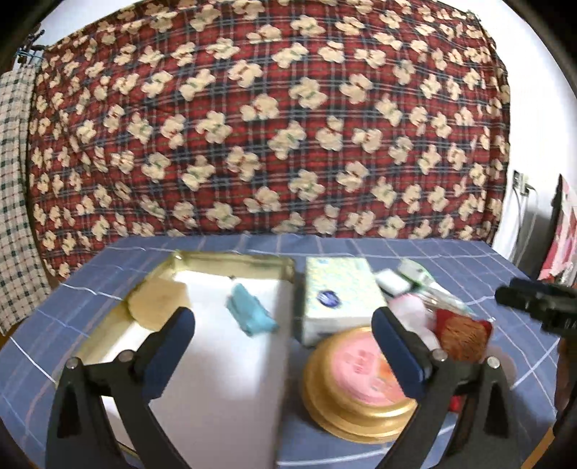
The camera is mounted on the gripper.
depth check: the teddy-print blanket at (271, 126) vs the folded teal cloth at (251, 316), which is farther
the teddy-print blanket
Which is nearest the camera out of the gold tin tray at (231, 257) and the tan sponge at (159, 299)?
the tan sponge
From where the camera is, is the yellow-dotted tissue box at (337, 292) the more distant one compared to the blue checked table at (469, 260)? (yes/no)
no
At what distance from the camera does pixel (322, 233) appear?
54.3 centimeters
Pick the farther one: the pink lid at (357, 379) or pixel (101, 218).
pixel (101, 218)
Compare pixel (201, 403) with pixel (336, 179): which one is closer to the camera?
pixel (201, 403)
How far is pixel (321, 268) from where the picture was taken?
28.6 centimeters
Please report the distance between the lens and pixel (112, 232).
52.6 centimeters
